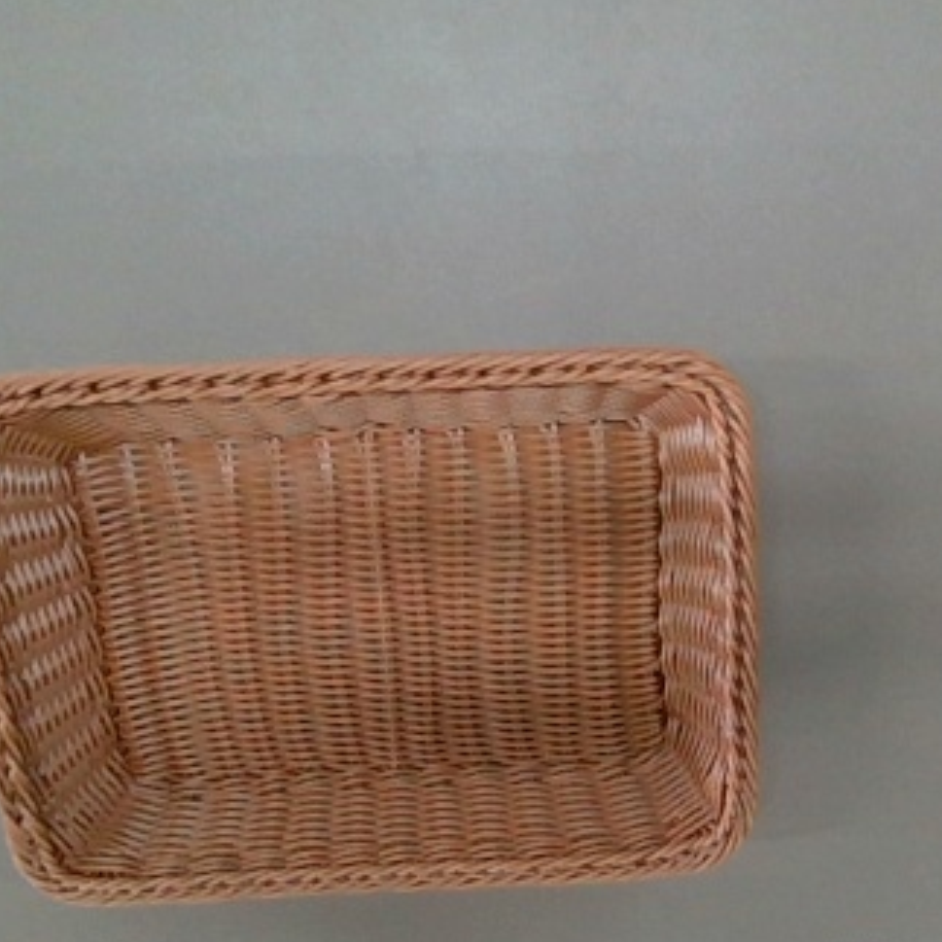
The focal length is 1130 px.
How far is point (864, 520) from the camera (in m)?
0.553
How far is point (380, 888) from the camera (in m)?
0.523
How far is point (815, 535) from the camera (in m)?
0.554
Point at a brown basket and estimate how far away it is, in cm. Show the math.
Pixel: (322, 625)
Endpoints: (339, 359), (364, 889)
Size in pixels = √((364 - 339)² + (889 - 359)²) = 531 px
Real size ≈ 24.2 cm
Distance from the camera = focal length · real size / size in pixels = 1130 · 24.2 / 531 = 51.5 cm
